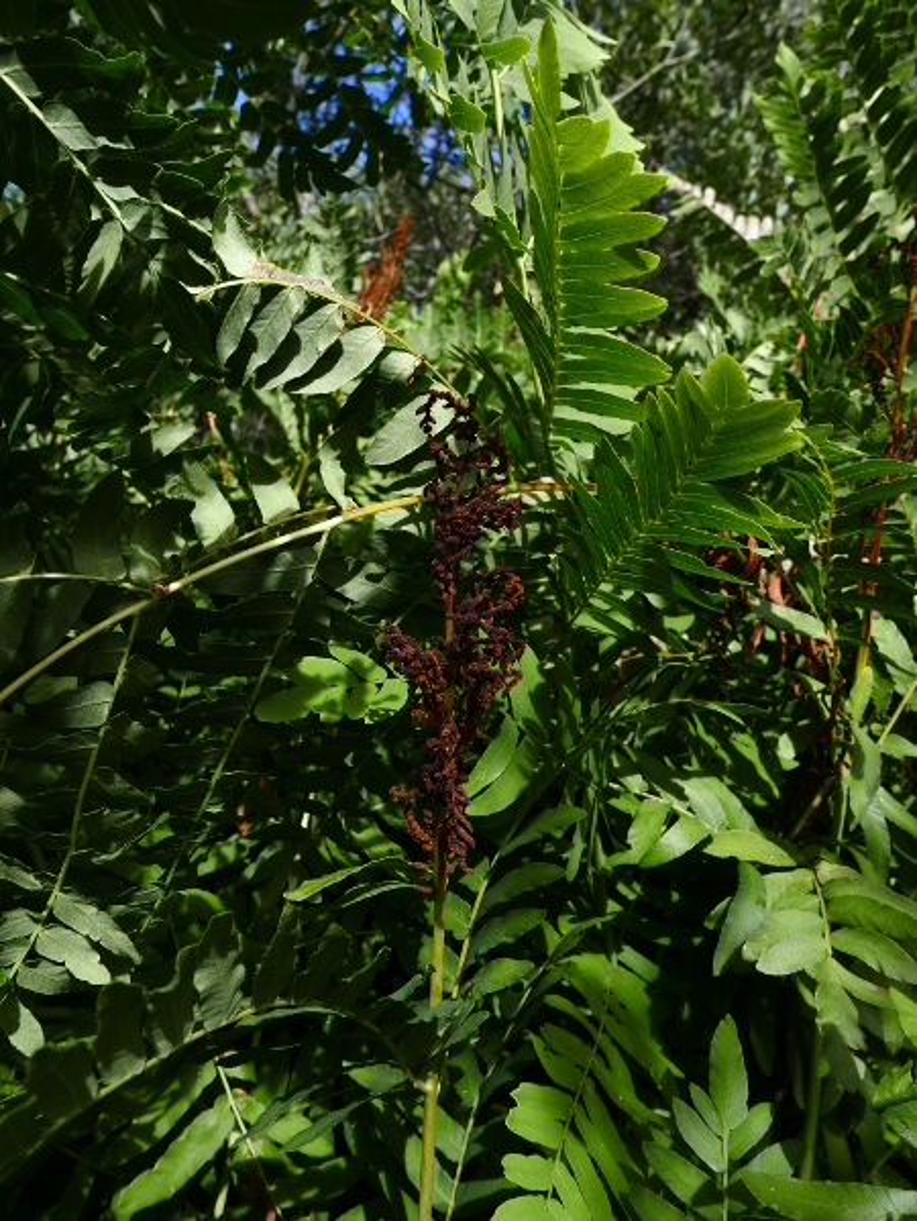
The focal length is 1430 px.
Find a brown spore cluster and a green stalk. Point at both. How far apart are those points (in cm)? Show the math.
Brown spore cluster: at (467, 632), depth ≈ 67.5 cm
Green stalk: at (812, 1109), depth ≈ 71.3 cm
Difference in the image plane ≈ 29.4 cm
Depth difference = 71.3 − 67.5 = 3.8 cm
Distance = √(difference in the image plane² + depth difference²) = √(29.4² + 3.8²) = 29.6 cm
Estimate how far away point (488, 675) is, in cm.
67.6
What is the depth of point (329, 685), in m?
0.745
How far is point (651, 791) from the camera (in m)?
0.773
